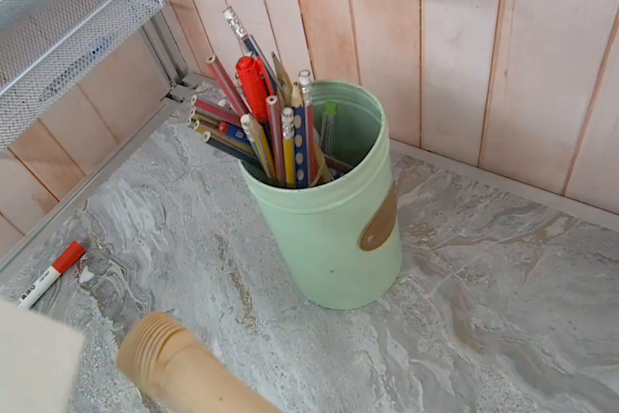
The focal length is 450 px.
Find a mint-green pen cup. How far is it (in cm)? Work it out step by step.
Position in the image: (331, 223)
Endpoints: (257, 203), (394, 188)
Span in the image = √((394 - 257)² + (203 - 188)²) = 138 px
Actual span ≈ 9.9 cm
Depth = focal length · actual span / span in the image = 450 · 9.9 / 138 = 32.3 cm
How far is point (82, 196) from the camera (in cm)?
64.1
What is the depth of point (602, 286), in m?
0.35
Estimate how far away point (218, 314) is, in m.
0.45
